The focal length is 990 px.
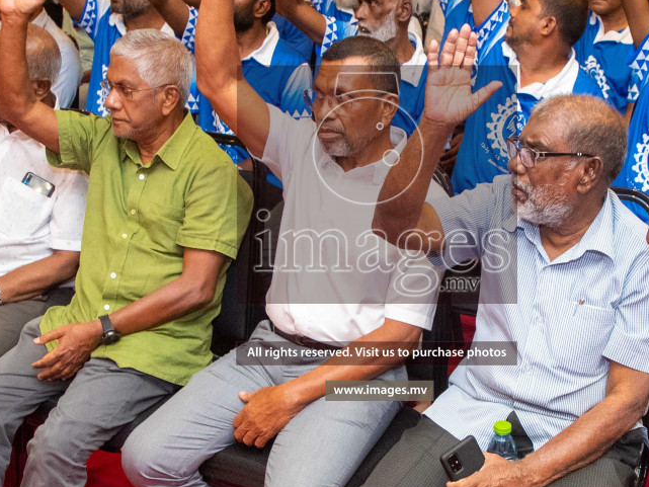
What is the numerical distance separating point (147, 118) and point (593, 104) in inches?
44.3

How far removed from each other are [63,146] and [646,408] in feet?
5.35

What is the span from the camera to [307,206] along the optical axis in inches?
95.6

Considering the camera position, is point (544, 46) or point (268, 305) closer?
point (268, 305)

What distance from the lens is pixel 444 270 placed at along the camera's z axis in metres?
2.36

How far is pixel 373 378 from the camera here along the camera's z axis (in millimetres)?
2342

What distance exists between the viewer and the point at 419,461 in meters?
2.06

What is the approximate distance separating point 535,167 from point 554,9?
132 centimetres

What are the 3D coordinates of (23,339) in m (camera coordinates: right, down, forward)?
(-0.79, 0.25, 2.64)

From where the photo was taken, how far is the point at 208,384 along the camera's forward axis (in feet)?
7.90

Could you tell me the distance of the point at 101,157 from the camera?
8.74 ft

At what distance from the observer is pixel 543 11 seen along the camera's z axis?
10.4 ft

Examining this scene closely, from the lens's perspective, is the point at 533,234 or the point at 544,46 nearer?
the point at 533,234

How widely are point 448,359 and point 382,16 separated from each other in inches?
65.5

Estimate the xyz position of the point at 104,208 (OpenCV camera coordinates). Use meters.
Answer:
(-0.57, -0.09, 2.62)

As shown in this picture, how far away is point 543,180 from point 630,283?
0.28m

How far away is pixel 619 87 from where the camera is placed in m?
3.83

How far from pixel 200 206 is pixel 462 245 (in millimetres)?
675

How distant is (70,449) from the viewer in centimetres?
234

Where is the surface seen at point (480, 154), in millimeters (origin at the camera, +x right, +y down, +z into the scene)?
(537, -306, 3356)
